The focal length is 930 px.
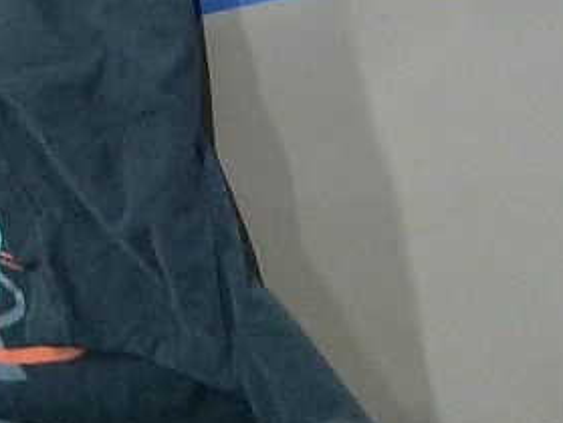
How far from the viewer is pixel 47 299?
1.381 ft

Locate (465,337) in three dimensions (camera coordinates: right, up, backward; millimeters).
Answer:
(64, -44, -337)

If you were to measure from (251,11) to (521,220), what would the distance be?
4.68 inches

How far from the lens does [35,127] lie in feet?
1.273

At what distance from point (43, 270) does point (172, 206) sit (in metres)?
0.085

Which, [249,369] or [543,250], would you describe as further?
[249,369]

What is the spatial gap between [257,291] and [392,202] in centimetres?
7.0

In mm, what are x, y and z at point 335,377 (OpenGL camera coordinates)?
(21, -64, -366)

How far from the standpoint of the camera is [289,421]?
0.368m

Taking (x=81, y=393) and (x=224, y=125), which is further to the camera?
(x=81, y=393)

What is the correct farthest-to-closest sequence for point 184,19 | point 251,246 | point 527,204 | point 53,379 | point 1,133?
point 53,379 → point 1,133 → point 251,246 → point 184,19 → point 527,204

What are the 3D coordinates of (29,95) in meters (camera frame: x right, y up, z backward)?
(-0.105, 0.048, -0.381)

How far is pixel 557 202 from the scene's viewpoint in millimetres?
308

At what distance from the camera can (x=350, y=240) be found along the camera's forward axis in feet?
1.135

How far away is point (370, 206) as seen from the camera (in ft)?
1.110

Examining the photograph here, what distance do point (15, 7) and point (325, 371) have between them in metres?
0.191

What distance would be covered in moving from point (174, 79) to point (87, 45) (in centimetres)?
4.1

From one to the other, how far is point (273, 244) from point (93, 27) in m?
0.110

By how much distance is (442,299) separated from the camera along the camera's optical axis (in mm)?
337

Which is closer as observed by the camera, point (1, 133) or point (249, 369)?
point (249, 369)

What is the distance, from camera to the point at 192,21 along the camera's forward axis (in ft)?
1.119

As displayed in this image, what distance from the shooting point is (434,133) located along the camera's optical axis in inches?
12.57

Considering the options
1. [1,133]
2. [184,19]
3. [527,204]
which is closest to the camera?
[527,204]
